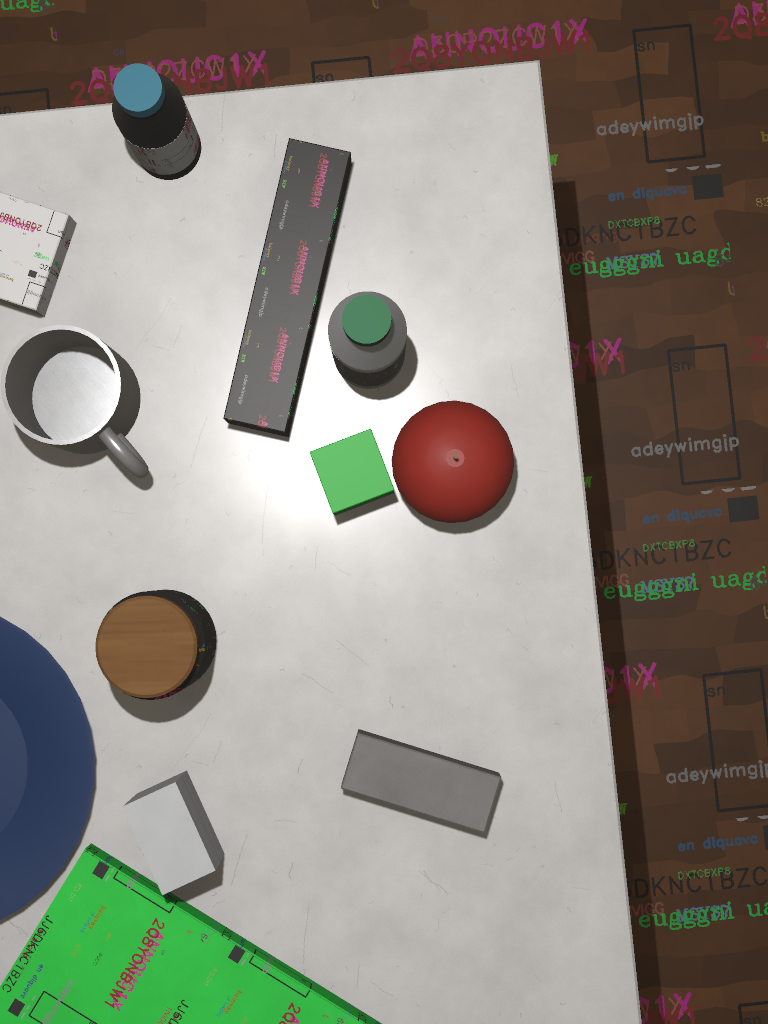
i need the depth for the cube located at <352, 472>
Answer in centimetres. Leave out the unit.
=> 104.0
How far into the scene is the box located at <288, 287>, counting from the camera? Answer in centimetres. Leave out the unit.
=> 105.3
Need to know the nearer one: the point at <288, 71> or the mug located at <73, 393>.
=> mug located at <73, 393>
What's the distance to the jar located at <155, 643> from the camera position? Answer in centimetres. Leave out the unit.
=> 98.5
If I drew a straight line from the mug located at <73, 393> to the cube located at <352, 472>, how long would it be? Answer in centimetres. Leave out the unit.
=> 20.8
